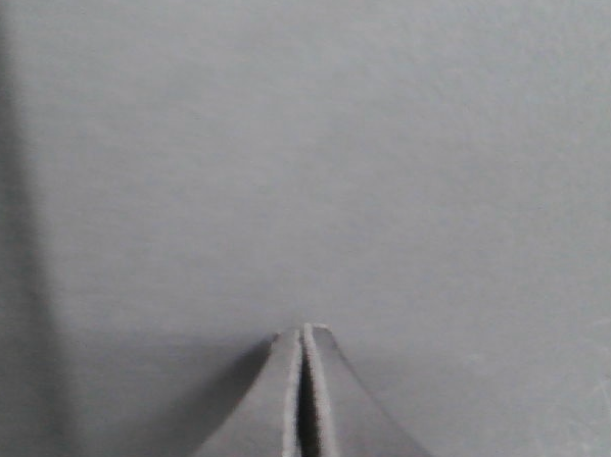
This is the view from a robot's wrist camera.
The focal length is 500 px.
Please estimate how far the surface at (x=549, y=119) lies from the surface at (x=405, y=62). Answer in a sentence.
That's roughly 40mm.
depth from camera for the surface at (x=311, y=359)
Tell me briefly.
Roughly 97mm.
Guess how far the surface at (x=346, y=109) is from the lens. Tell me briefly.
About 115mm.
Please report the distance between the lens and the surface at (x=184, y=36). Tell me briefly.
Depth: 106mm.
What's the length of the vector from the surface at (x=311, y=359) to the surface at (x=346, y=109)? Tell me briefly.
Approximately 56mm.
